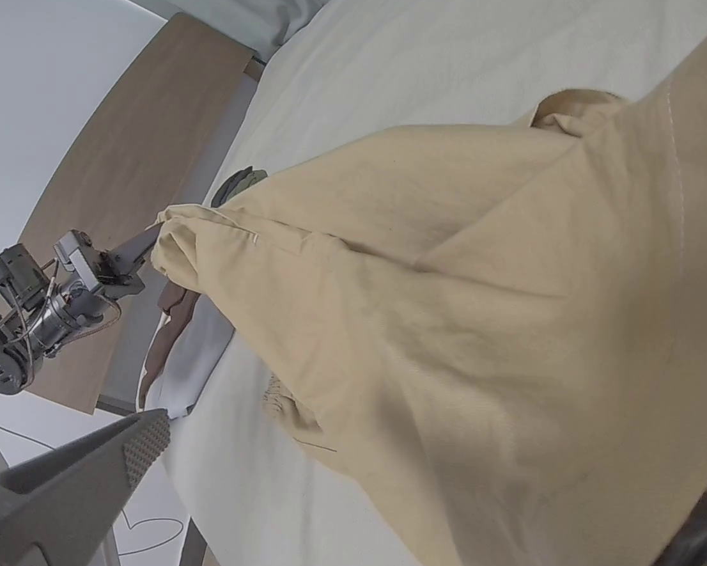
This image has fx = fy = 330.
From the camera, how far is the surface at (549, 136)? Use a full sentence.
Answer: The depth of the surface at (549, 136) is 4.6 inches.
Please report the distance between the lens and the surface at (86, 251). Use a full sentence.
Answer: The range from the camera to the surface at (86, 251) is 10.8 inches.
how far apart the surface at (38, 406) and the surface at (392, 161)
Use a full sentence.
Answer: The distance separating the surface at (38, 406) and the surface at (392, 161) is roughly 45.8 inches.
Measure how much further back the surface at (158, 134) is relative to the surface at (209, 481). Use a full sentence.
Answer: Relative to the surface at (209, 481), the surface at (158, 134) is further back by 23.1 inches.
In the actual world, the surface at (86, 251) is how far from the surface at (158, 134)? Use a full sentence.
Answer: The 3D distance between the surface at (86, 251) and the surface at (158, 134) comes to 35.8 inches.
